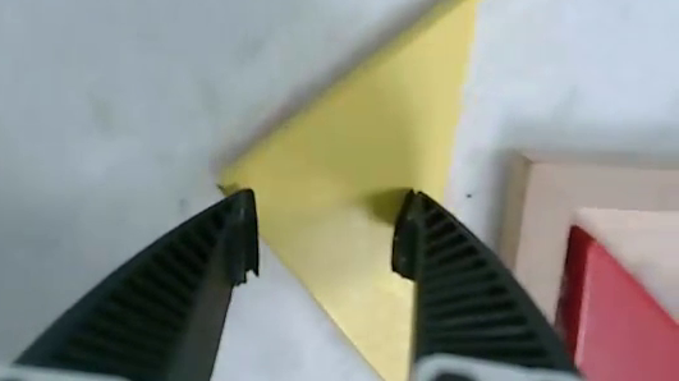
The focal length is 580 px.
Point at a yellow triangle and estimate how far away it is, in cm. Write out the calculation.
Position in the image: (330, 173)
Edges: (248, 151), (442, 190)
Size in pixels = √((442 - 248)² + (190 - 151)²) = 198 px
Actual size ≈ 4.7 cm
Depth = focal length × actual size / size in pixels = 580 × 4.7 / 198 = 13.8 cm
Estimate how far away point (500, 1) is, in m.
0.127
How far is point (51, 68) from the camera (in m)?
0.137
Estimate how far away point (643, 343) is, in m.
0.137
